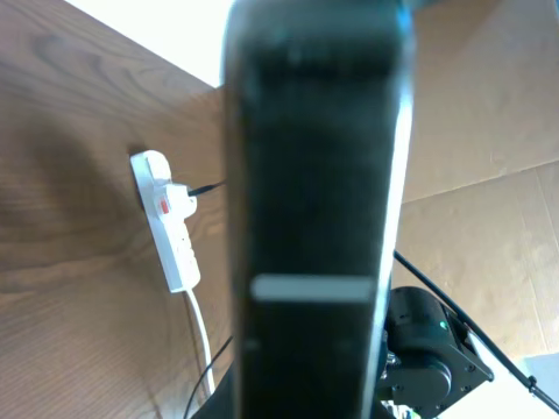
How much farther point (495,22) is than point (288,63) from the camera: 75.4cm.
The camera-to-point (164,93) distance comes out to 70.7cm.
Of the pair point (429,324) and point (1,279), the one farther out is point (1,279).
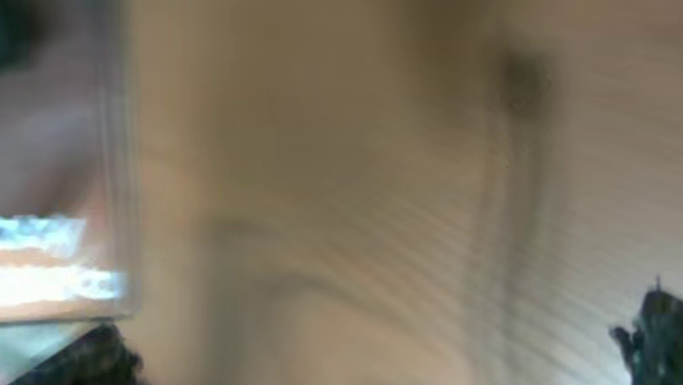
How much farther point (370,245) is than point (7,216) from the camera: 9.4cm.
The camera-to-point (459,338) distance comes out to 22.8cm.
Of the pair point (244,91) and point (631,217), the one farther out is point (244,91).
